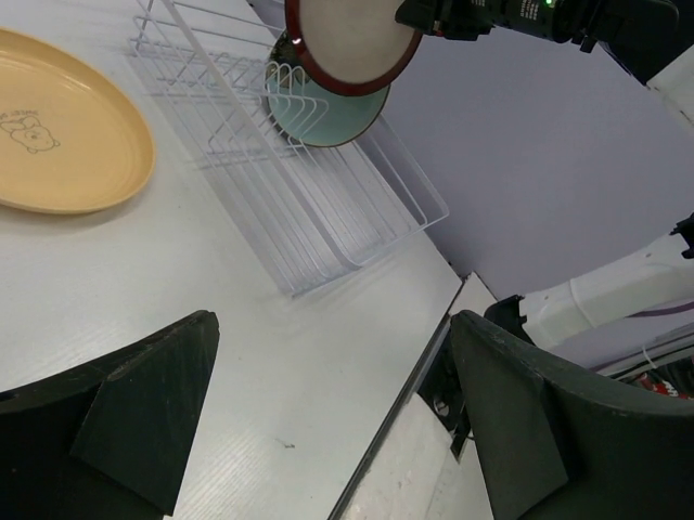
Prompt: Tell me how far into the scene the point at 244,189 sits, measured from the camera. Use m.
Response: 0.534 m

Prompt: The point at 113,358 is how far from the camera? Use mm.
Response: 97 mm

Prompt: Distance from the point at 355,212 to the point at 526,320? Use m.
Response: 0.306 m

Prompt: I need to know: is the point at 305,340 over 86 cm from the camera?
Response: no

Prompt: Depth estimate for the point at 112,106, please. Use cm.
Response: 43.8 cm

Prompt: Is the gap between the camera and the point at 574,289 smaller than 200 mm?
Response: no

